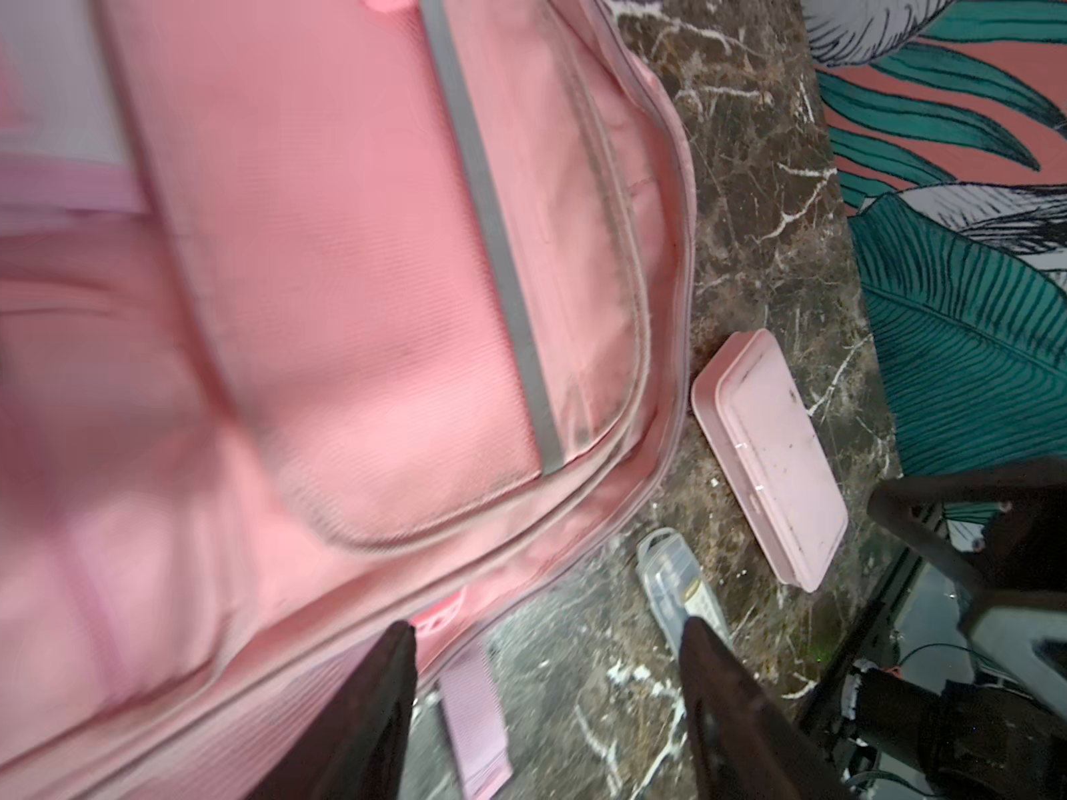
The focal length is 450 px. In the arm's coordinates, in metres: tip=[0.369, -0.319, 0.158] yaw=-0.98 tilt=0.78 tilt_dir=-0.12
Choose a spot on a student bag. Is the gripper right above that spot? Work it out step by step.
Student bag: pixel (91, 415)
Going straight down, the gripper lands at: (413, 553)
Gap right in the picture ≈ -0.088 m
Gap up in the picture ≈ 0.046 m
Picture right, in the arm's axes = (cos(yaw), sin(yaw)) = (cos(-0.98), sin(-0.98)) = (0.557, -0.830)
Picture up, in the arm's axes = (-sin(yaw), cos(yaw)) = (0.830, 0.557)
Move = gap right × picture right + gap up × picture up = -0.088 × (0.557, -0.830) + 0.046 × (0.830, 0.557) = (-0.011, 0.099) m
Target = tip + move = (0.369, -0.319) + (-0.011, 0.099) = (0.358, -0.220) m
Distance to move = √((-0.011)² + 0.099²) = 0.100 m
Lined up (within 0.02 m)? 0.100 ≥ 0.02, so no
